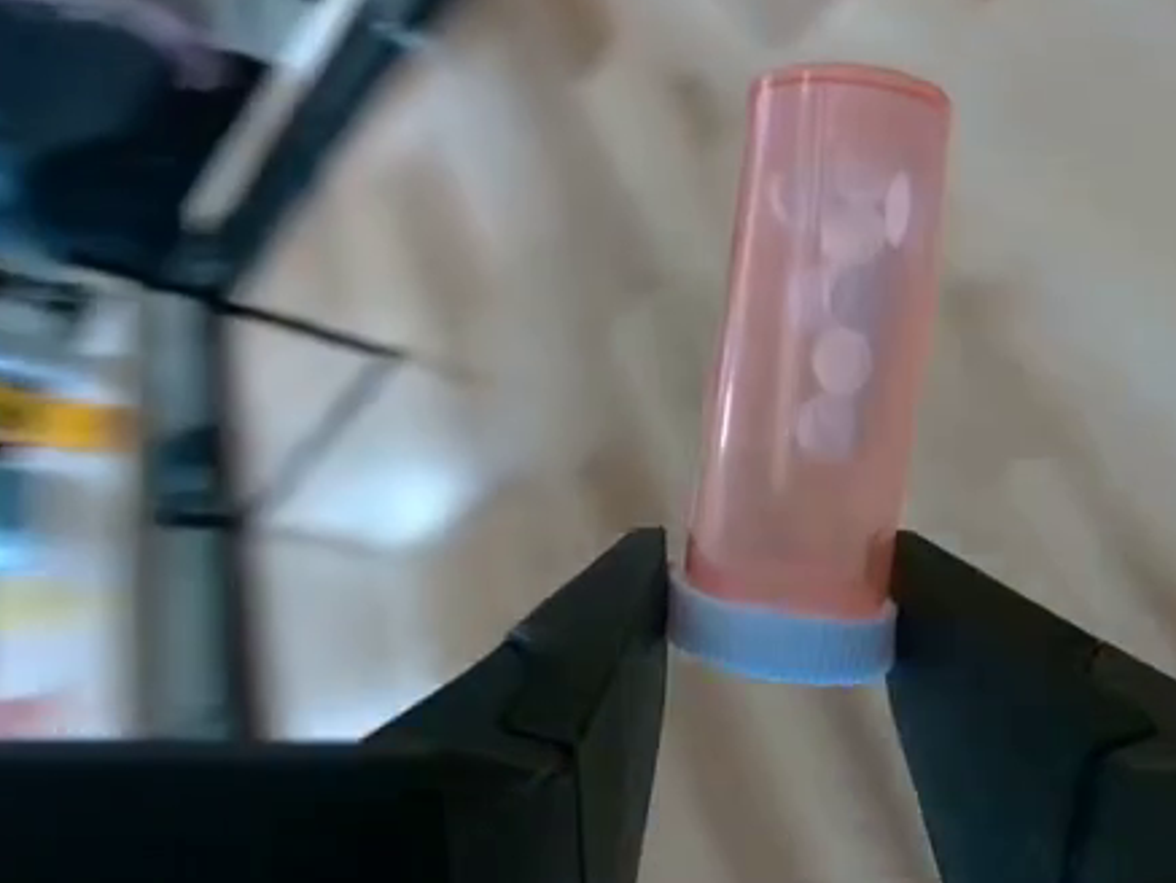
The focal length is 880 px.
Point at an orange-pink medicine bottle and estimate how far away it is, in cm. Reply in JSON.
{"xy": [784, 607], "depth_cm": 8.9}
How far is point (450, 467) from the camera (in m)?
0.476
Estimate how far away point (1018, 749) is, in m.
0.070
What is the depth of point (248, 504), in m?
0.633
